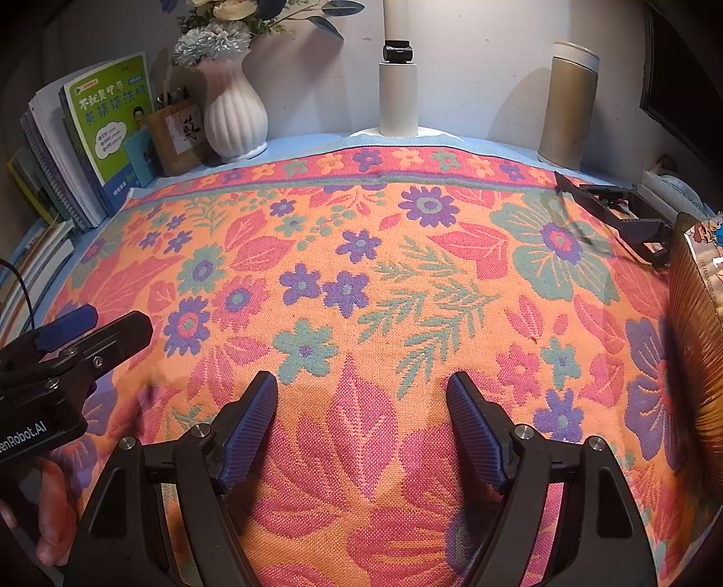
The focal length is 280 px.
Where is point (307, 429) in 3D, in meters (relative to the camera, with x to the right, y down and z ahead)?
(-0.022, 0.056, 0.110)

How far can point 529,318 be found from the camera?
0.454 ft

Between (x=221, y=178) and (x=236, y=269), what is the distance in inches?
6.57

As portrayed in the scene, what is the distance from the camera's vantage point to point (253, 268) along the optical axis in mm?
176

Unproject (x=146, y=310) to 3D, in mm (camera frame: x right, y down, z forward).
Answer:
(-154, 6, 158)

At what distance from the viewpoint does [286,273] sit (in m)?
0.171

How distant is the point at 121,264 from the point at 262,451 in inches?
9.27

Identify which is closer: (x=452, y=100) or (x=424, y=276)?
(x=424, y=276)

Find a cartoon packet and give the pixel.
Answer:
(705,239)

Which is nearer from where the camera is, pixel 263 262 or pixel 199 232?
pixel 263 262

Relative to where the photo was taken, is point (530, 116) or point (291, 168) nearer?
point (291, 168)

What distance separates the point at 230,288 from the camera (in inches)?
6.55

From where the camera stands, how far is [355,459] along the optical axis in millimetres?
101

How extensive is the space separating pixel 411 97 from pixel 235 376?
334 millimetres

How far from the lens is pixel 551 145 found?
0.272m

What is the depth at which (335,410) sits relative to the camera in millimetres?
115

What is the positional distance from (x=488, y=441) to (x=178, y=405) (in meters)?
0.143

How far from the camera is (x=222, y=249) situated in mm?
193
